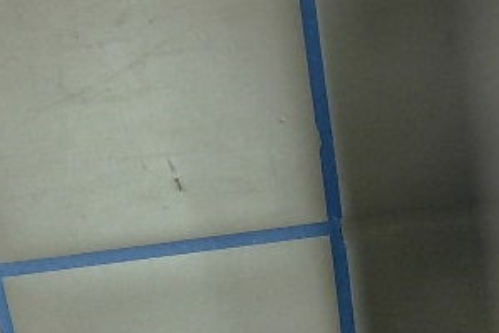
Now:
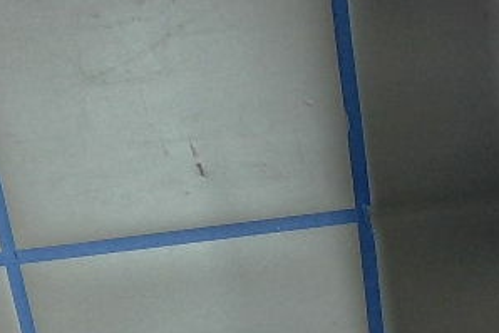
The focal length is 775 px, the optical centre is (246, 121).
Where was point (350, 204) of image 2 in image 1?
[323, 218]
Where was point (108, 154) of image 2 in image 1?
[88, 170]
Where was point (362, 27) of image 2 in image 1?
[332, 47]
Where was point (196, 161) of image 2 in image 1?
[174, 176]
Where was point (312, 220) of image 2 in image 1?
[286, 232]
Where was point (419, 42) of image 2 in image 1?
[386, 61]
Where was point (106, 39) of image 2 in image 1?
[86, 58]
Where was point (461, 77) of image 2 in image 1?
[427, 95]
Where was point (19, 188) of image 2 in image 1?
[1, 203]
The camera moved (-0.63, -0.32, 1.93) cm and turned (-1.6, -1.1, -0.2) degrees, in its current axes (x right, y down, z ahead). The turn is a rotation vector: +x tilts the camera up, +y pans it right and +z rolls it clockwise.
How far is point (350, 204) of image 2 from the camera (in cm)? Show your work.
Same point in image 1: (323, 218)
Lens distortion: small
Corrected for the turn = (323, 218) rotated by (1.6, 1.1, 0.2) degrees = (337, 197)
Parallax in x = 337 - 350 = -13 px
Pixels from centre = 337 - 246 = 91 px
Depth = (focal length × move right - pixels from centre × move ahead) / parallax = (775 × (-0.63) - 91 × 1.93) / (-13) = (-488.25 - 175.63) / (-13) = -663.88 / (-13) = 51.1 cm
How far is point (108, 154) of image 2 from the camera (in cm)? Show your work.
Same point in image 1: (88, 170)
Lens distortion: small
Corrected for the turn = (88, 170) rotated by (1.6, 1.1, 0.2) degrees = (104, 148)
Parallax in y = 148 - 154 = -6 px, too small to triangulate
Depth ≈ 50.3 cm
